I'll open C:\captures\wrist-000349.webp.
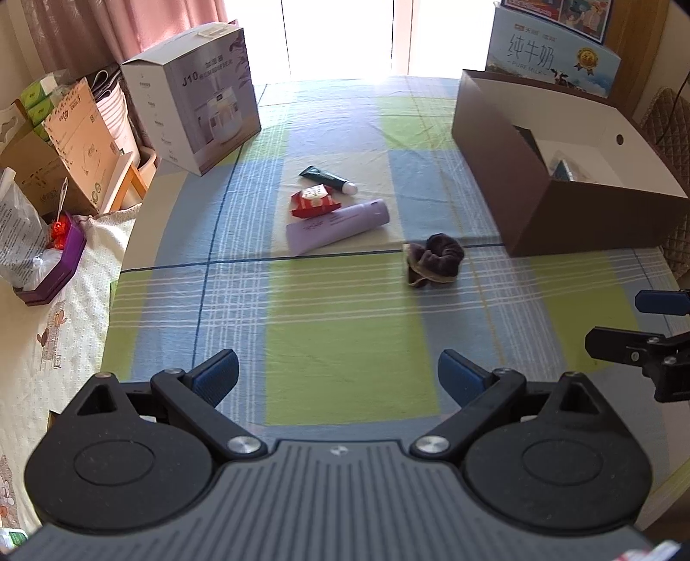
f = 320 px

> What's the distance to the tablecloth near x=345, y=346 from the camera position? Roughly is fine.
It's 29 cm away.
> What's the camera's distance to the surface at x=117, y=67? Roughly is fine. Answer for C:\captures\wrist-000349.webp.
About 93 cm from the camera.
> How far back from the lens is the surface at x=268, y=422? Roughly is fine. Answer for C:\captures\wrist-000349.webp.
Roughly 25 cm.
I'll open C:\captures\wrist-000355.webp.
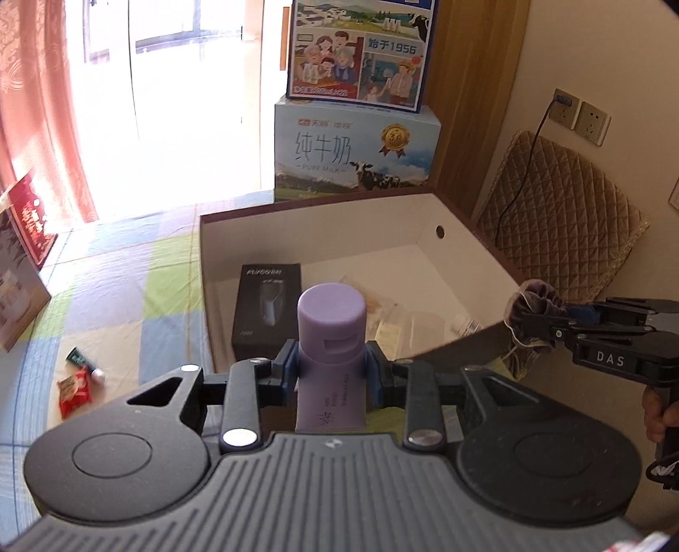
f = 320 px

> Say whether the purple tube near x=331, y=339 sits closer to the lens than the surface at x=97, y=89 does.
Yes.
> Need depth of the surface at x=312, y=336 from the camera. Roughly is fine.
About 12 cm.
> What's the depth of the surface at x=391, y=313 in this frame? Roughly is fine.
41 cm.
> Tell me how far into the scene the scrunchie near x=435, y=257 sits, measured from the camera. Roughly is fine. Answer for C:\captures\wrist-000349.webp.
29 cm or so.
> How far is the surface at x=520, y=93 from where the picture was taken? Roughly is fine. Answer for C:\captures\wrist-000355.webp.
About 66 cm from the camera.
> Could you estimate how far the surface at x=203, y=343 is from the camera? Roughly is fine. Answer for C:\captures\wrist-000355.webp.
Roughly 37 cm.
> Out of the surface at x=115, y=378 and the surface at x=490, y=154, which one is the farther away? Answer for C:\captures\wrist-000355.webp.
The surface at x=490, y=154 is further away.
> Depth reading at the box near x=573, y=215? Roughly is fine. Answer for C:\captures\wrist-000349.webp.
It's roughly 27 cm from the lens.
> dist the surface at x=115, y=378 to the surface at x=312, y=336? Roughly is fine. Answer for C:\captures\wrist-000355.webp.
roughly 34 cm
